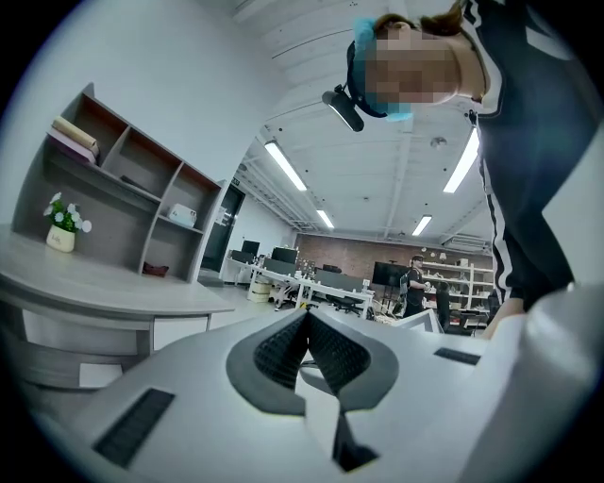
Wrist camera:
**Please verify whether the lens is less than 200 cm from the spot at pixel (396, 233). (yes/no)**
No.

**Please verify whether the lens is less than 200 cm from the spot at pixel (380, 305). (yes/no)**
No.

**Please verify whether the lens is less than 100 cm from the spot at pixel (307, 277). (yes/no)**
No.

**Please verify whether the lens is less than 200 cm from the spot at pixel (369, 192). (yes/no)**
No.

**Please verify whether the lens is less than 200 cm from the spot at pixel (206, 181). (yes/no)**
Yes.

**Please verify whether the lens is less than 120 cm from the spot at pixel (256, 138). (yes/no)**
No.

